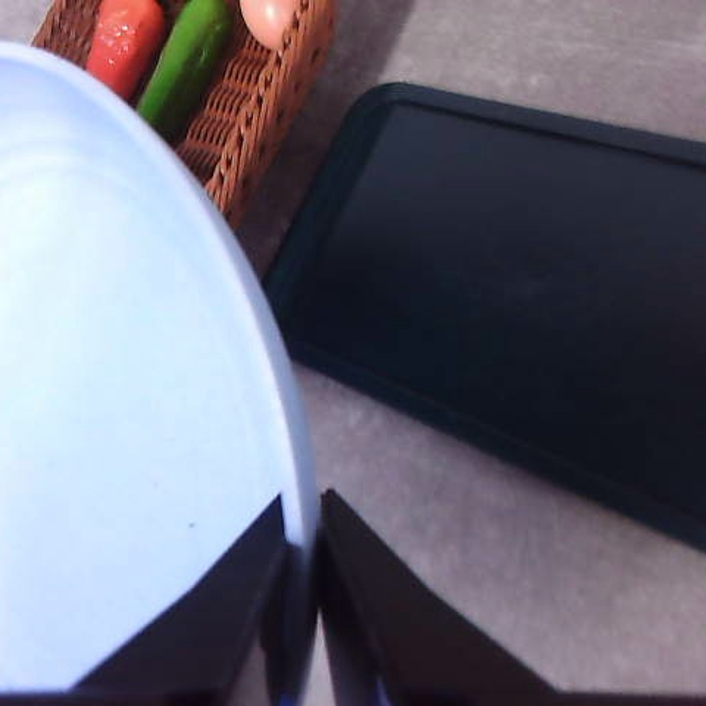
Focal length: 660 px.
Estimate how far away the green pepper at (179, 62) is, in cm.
37.9
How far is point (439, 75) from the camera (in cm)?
36.2
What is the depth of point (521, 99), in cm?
33.9
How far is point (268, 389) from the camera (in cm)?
9.7
